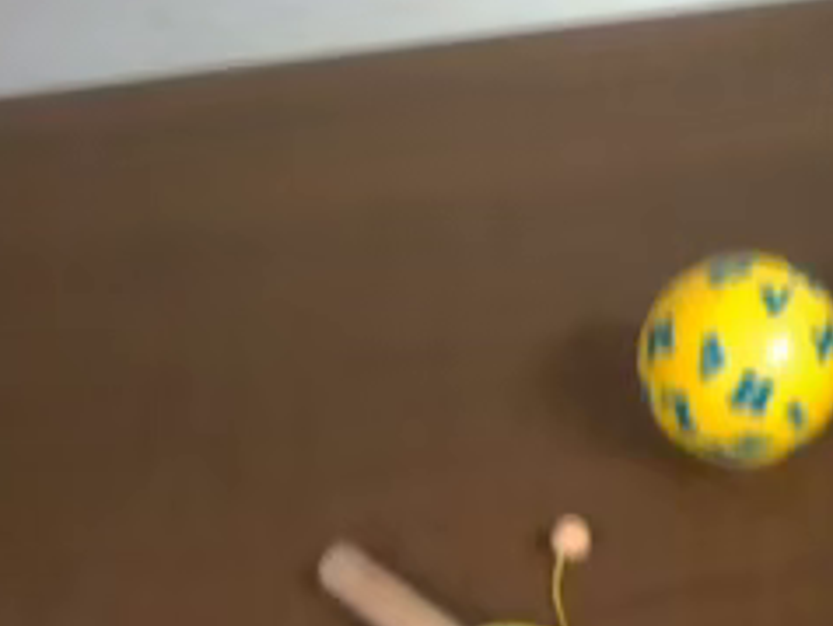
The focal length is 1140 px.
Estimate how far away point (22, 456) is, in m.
0.404
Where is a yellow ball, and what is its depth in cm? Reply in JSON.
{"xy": [747, 347], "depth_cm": 33.5}
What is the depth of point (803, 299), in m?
0.342
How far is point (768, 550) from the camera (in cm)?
35.0
